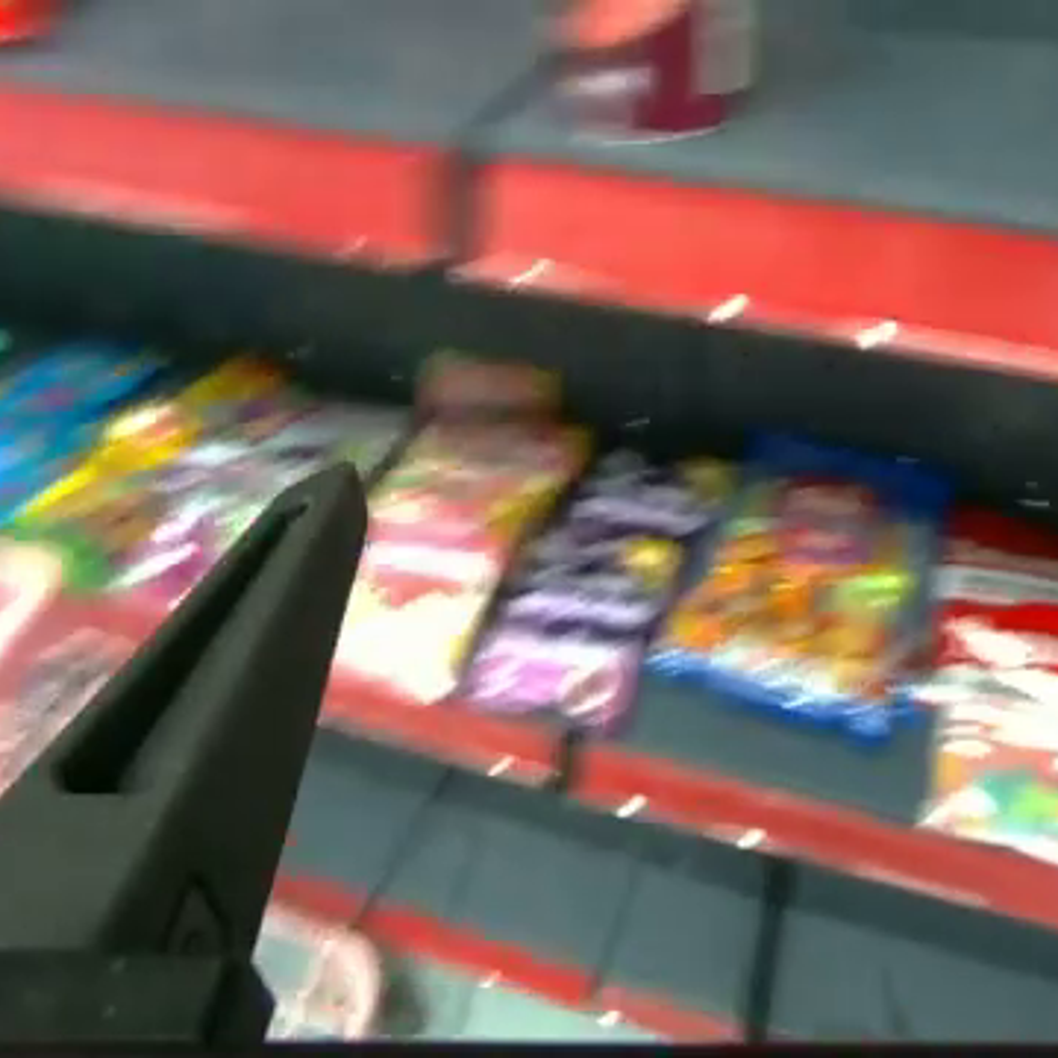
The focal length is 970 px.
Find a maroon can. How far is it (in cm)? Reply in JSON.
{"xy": [662, 54], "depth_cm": 31.5}
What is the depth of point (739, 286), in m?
0.322
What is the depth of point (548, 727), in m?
0.639
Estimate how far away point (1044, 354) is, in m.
0.300
